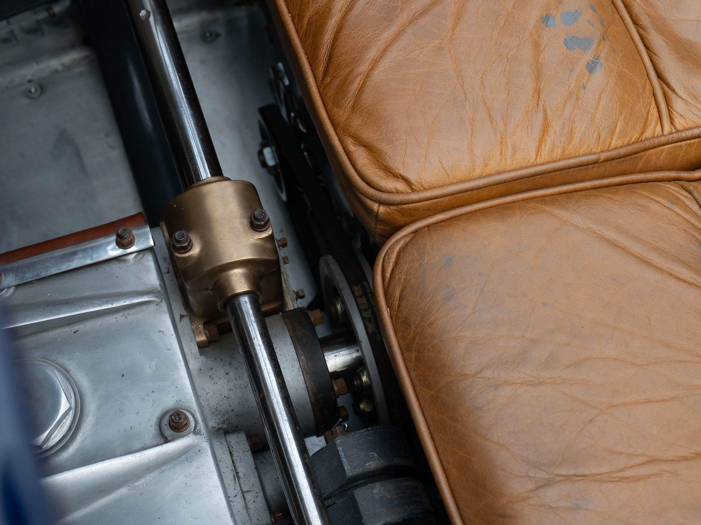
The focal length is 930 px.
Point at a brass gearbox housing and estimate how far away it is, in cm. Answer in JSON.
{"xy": [221, 247], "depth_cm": 59.8}
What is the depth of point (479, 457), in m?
0.54
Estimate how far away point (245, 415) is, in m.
0.67
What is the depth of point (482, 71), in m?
0.60
